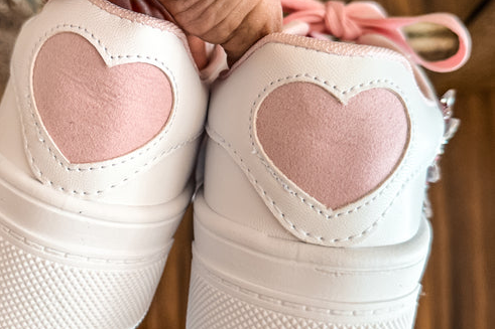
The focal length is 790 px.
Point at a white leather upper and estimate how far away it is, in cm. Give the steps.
Location: (283, 193)
Edges: (209, 123), (426, 167)
Size in the image = √((426 − 209)² + (167 − 123)²) = 221 px
Actual size ≈ 6.8 cm
Depth = focal length × actual size ÷ size in the image = 790 × 6.8 ÷ 221 = 24.3 cm
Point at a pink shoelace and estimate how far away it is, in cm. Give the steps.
Location: (364, 24)
Edges: (281, 2), (469, 50)
Size in the image = √((469 − 281)² + (50 − 2)²) = 194 px
Actual size ≈ 6.8 cm
Depth = focal length × actual size ÷ size in the image = 790 × 6.8 ÷ 194 = 27.7 cm
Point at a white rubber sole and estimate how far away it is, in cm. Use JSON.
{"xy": [54, 258], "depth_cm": 24.8}
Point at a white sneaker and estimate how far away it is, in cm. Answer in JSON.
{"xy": [318, 209], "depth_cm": 23.9}
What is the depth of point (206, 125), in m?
0.265
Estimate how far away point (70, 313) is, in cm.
25.5
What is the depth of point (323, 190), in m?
0.238
